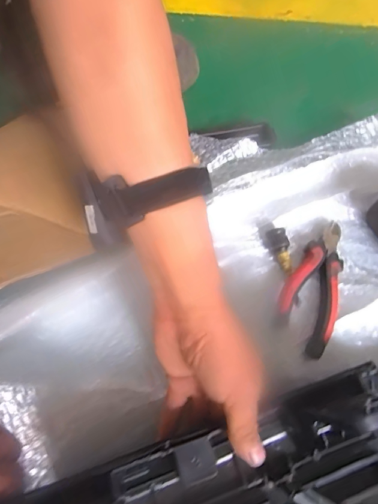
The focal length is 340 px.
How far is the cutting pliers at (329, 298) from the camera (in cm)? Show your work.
Opposite edges: (332, 222), (317, 360)
Physical span across the line of sight ≈ 15.0 cm
Span in the image = √((332 - 317)² + (360 - 222)²) = 139 px
Depth = focal length · physical span / span in the image = 340 · 15.0 / 139 = 36.7 cm
